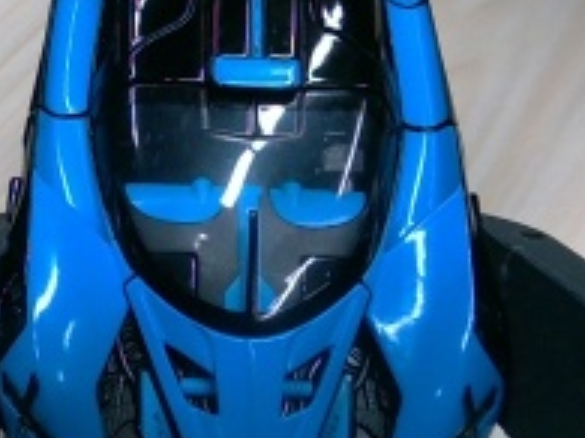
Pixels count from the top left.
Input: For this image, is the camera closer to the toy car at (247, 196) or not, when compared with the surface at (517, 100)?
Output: Yes.
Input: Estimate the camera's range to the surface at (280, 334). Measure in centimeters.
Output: 7.0 centimeters.
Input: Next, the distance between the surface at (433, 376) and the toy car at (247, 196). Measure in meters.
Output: 0.028 meters.
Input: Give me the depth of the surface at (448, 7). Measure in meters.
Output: 0.209 meters.
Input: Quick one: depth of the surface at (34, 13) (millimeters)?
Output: 219 millimeters.
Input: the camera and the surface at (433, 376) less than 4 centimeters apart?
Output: No.
